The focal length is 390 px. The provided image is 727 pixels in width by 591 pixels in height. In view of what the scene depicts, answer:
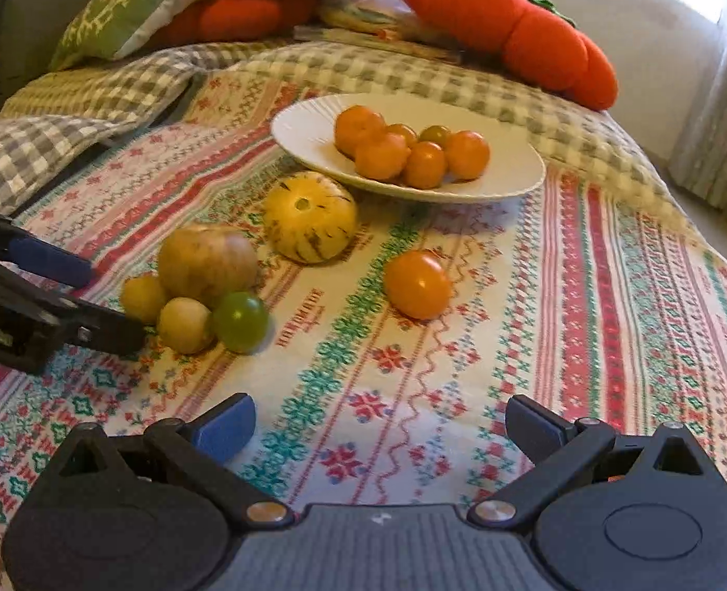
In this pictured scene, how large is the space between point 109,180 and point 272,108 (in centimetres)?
19.0

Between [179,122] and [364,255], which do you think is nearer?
[364,255]

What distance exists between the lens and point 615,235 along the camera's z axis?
11.52 inches

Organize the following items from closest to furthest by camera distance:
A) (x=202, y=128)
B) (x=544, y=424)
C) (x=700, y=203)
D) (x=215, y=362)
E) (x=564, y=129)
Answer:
(x=544, y=424), (x=215, y=362), (x=564, y=129), (x=202, y=128), (x=700, y=203)

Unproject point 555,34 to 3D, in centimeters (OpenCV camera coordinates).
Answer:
(23.2, -32.8, 35.6)

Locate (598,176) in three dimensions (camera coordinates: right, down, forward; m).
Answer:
(0.235, -0.122, 0.324)

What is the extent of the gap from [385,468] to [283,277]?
0.12m

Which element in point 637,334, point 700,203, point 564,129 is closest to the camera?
point 637,334

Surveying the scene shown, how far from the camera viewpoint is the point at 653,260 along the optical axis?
279mm

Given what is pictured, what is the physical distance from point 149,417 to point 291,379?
0.219 ft

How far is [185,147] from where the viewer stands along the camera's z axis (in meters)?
0.33

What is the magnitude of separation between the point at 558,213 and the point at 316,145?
0.21 meters

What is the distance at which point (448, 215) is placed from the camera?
0.27 meters

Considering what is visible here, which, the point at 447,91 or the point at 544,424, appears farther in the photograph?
the point at 447,91

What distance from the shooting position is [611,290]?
240 millimetres

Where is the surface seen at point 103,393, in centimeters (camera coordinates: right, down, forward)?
(-12.0, 4.4, 14.5)

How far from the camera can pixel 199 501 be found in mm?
53

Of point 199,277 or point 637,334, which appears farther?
point 637,334

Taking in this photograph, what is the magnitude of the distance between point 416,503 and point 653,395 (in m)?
0.16

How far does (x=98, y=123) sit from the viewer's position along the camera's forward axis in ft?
1.00

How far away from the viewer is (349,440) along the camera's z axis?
0.477 feet

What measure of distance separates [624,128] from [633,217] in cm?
201.9

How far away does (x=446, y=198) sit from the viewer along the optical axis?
205 mm
